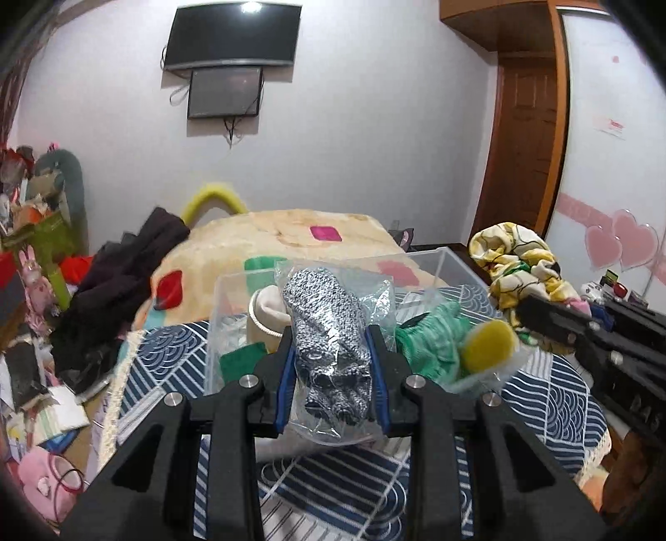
Question: Say the depth of the point at (532,253). Answer in centimeters. Roughly is fine. Digits only.
Answer: 12

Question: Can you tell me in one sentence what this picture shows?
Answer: A black gripper holds a clear plastic bag with a grey and white speckled item inside, above a clear bin of cloths in a cluttered room with screens on the wall.

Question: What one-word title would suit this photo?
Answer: Clutter

